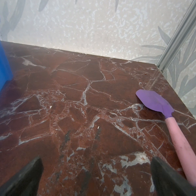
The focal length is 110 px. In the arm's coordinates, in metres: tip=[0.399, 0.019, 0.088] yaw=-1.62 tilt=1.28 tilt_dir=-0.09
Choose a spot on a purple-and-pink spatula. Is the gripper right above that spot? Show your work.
Purple-and-pink spatula: at (180, 135)
Spot straight below the gripper: (85, 184)
Offset right in the picture: about 0.163 m
Offset up in the picture: about 0.063 m
Picture right, in the arm's axes = (cos(yaw), sin(yaw)) = (cos(-1.62), sin(-1.62)) = (-0.049, -0.999)
Picture up, in the arm's axes = (-sin(yaw), cos(yaw)) = (0.999, -0.049)
Move = offset right * picture right + offset up * picture up = 0.163 * (-0.049, -0.999) + 0.063 * (0.999, -0.049) = (0.055, -0.166) m
Goal = tip + move = (0.399, 0.019) + (0.055, -0.166) = (0.454, -0.147) m
Length of the move = sqrt(0.055^2 + (-0.166)^2) = 0.175 m
Lined up (within 0.02 m)? 0.175 >= 0.02, so no
